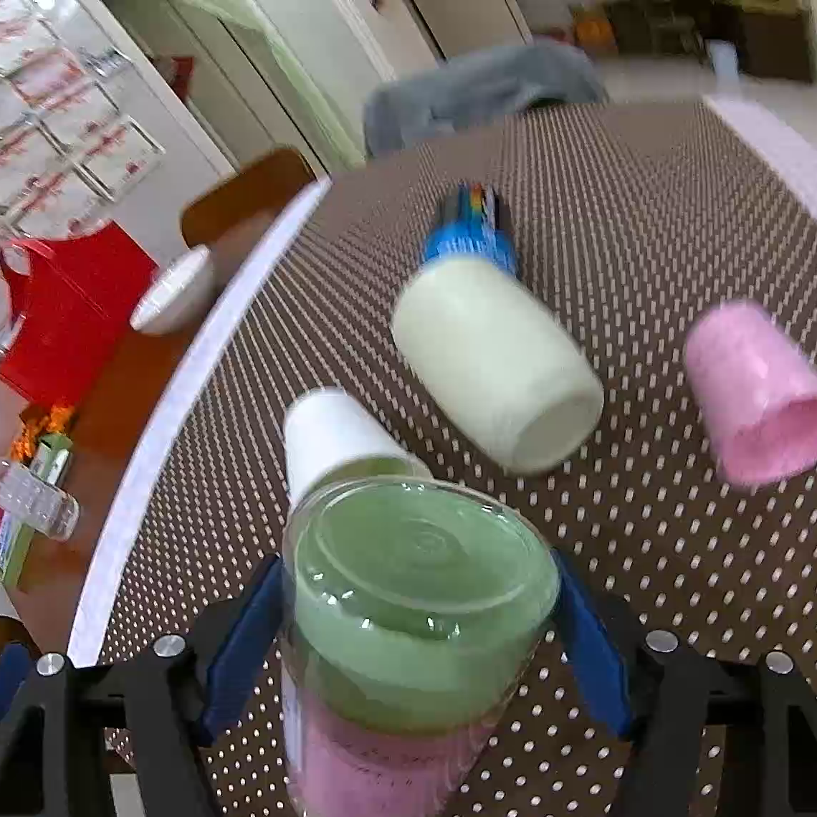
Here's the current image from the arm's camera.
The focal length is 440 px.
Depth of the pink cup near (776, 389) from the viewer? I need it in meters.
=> 0.130
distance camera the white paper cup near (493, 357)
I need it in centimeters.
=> 19.5
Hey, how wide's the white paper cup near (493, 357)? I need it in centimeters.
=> 7.1
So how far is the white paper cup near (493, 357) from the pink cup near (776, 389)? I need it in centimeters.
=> 12.6
